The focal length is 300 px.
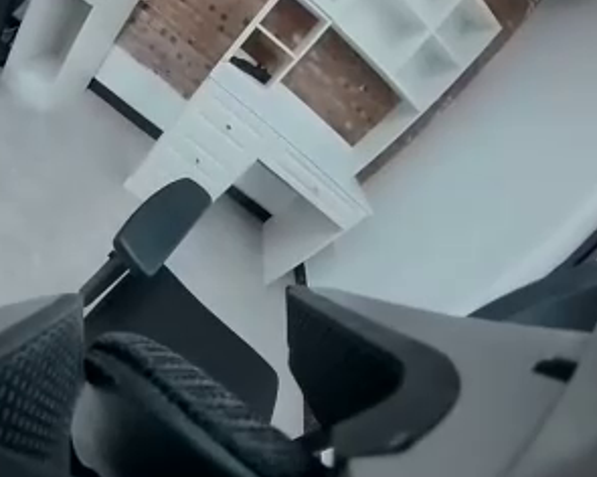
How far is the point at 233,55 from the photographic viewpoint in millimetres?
1296

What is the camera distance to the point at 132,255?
423 millimetres

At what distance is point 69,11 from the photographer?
92.3 cm

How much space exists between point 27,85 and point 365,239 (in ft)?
6.784

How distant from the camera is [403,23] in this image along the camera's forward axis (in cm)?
144.7

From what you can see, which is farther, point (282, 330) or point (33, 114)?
point (282, 330)

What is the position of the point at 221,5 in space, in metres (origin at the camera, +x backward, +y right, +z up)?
(-1.322, -0.341, 1.262)

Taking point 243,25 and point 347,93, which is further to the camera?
point 347,93

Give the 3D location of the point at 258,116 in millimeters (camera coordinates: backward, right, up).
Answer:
(-1167, -144, 483)

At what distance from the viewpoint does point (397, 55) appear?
1442 mm

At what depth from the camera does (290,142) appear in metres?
1.266

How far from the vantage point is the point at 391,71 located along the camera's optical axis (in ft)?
4.778

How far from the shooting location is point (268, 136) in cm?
123.2

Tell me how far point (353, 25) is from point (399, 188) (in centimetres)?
98.7

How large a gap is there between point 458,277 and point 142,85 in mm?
1957

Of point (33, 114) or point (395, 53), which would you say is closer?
point (33, 114)

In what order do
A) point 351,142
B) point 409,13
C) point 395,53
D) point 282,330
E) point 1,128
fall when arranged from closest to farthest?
point 1,128
point 409,13
point 395,53
point 282,330
point 351,142

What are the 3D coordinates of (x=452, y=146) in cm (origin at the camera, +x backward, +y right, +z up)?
(-176.5, 90.6, 47.1)

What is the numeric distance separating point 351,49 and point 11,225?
6.244ft

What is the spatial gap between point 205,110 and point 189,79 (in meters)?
0.681

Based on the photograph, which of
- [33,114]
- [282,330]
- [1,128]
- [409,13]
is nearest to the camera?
[1,128]

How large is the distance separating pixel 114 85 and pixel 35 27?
66.8cm

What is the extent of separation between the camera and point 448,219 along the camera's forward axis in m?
1.587
